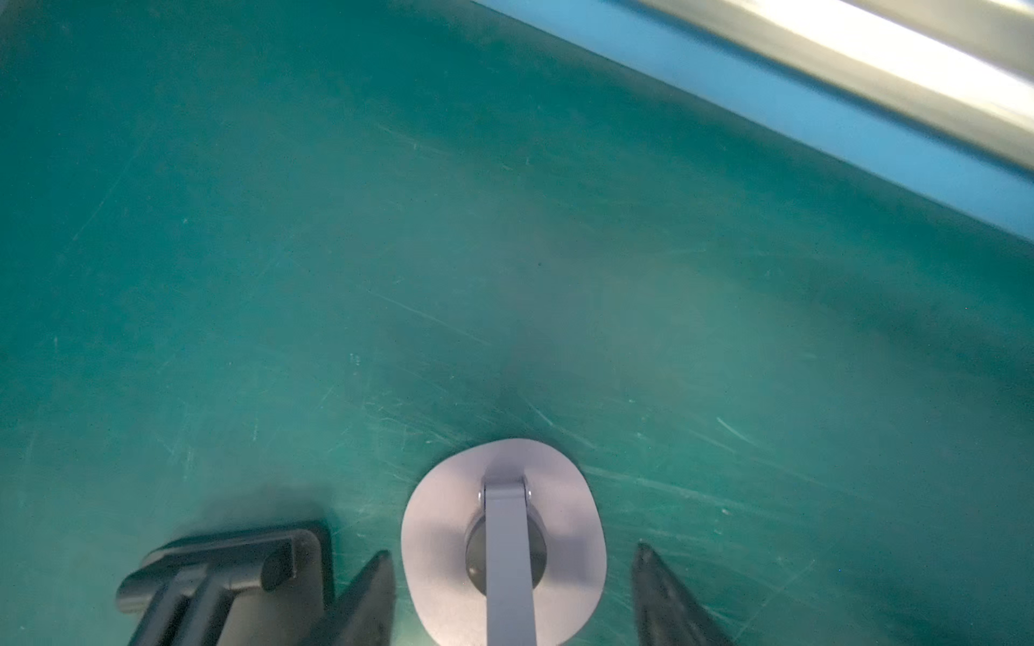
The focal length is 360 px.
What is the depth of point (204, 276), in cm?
16.3
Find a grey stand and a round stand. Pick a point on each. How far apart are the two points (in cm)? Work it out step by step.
Grey stand: pixel (508, 553), depth ≈ 11.3 cm
Round stand: pixel (490, 499), depth ≈ 13.3 cm
Offset in the image plane ≈ 1.1 cm
Depth offset = 13.3 - 11.3 = 2.0 cm
Distance = √(offset in the image plane² + depth offset²) = √(1.1² + 2.0²) = 2.3 cm
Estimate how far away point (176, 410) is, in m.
0.16
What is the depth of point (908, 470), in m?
0.16
